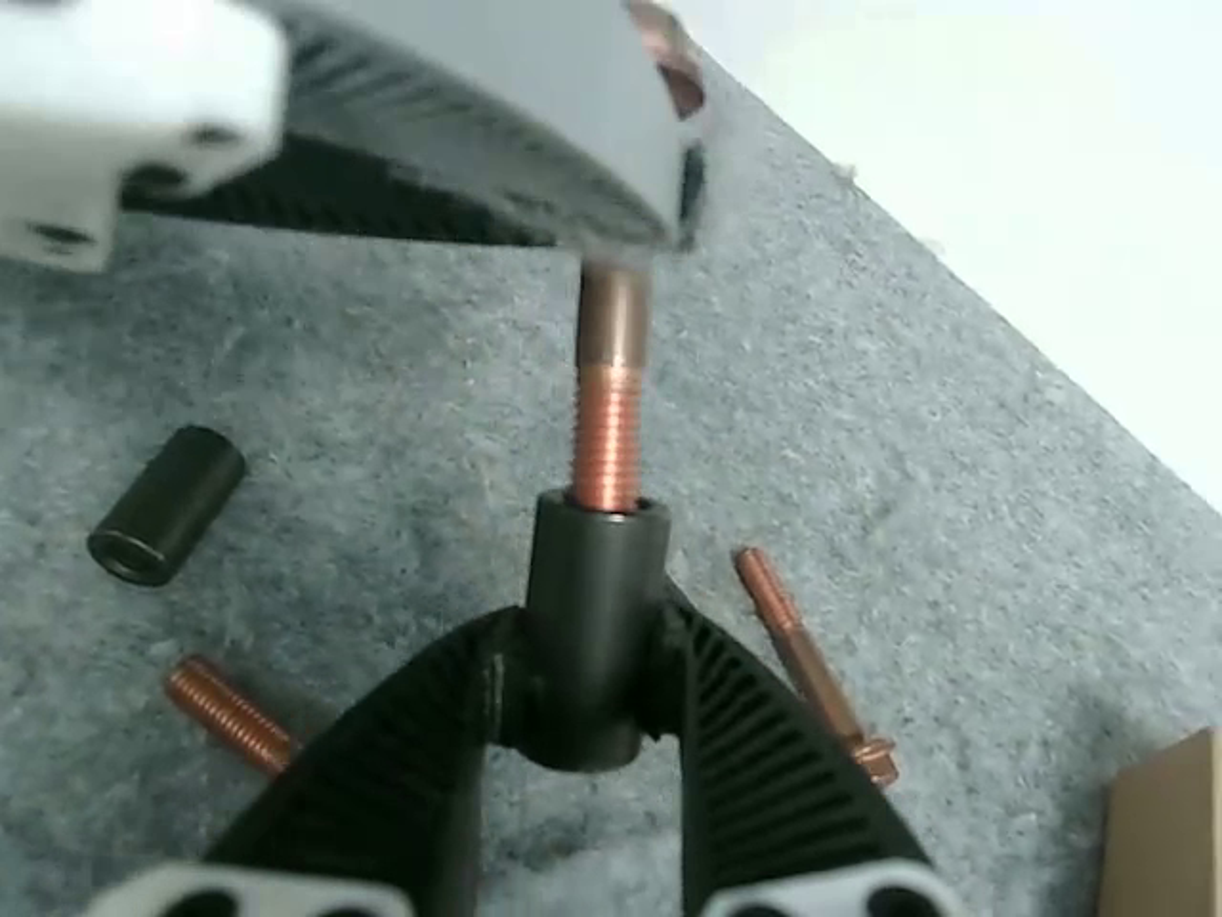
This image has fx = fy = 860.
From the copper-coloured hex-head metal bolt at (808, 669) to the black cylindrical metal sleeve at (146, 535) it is 6.5 inches.
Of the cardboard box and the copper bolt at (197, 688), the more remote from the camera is the cardboard box.
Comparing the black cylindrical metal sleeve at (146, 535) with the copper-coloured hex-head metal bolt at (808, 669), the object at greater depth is the copper-coloured hex-head metal bolt.
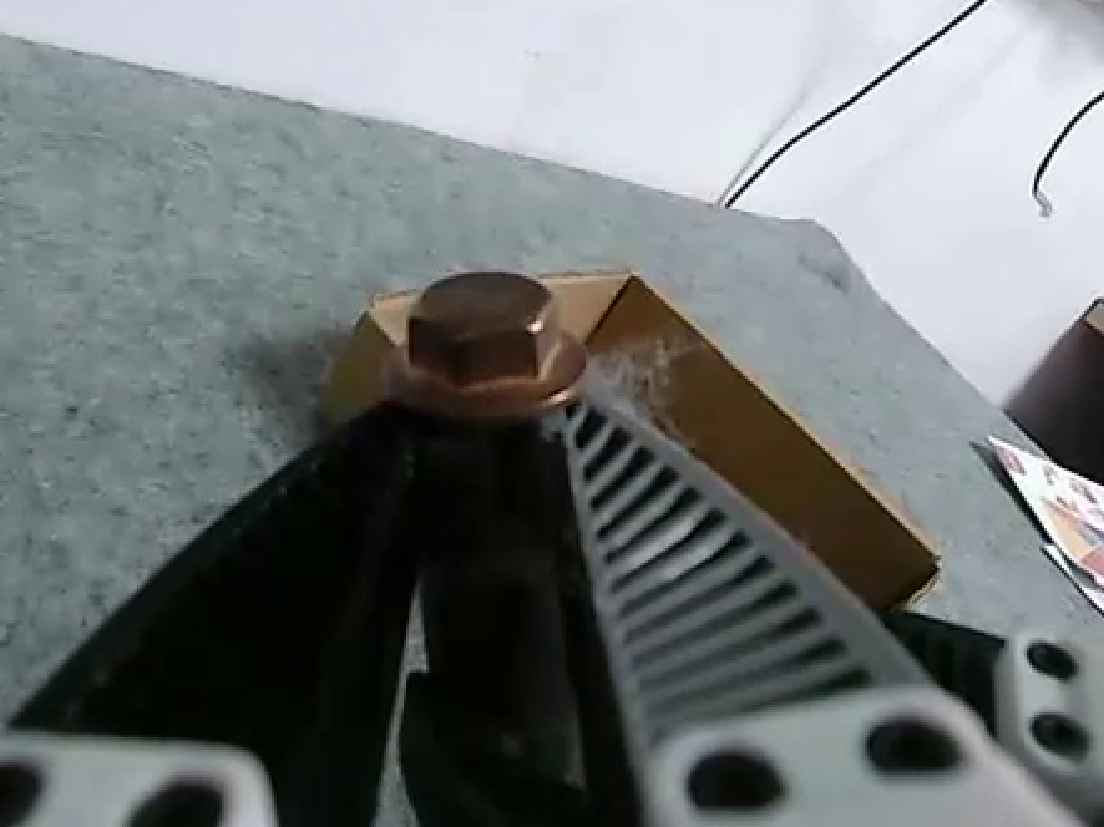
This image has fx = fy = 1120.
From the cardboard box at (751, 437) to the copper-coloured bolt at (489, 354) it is 12.8 inches.
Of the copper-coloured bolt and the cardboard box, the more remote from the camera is the cardboard box.
